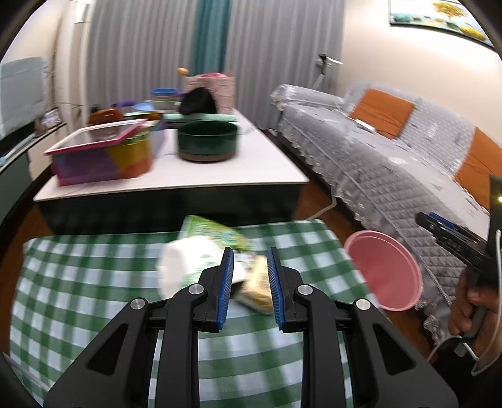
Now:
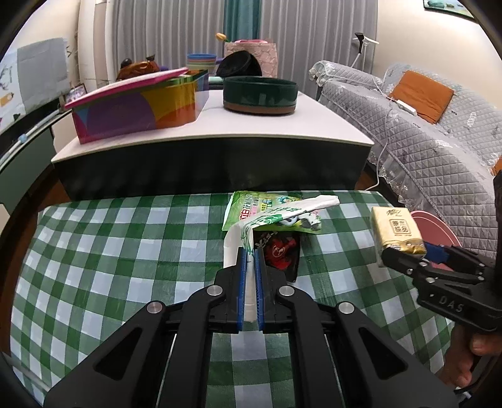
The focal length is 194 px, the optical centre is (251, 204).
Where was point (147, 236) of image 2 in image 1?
[119, 268]
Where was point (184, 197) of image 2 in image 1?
[146, 236]
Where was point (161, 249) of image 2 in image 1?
[130, 278]
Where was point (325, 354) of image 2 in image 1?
on the gripper
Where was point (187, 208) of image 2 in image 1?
[149, 245]
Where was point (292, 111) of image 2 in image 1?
[237, 155]
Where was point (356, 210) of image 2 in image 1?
[291, 240]
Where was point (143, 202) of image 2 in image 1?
[114, 239]
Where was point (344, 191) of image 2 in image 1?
[281, 224]
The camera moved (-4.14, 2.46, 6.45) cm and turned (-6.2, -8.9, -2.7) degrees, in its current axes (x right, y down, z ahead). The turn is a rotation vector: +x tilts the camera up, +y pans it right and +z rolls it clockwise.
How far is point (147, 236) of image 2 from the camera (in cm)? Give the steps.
Match in image 1: (119, 268)
Lens distortion: too large to triangulate
Depth by eye: about 23.2 cm
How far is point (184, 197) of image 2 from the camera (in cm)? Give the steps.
Match in image 1: (146, 236)
Lens distortion: too large to triangulate
Depth by eye: about 28.7 cm
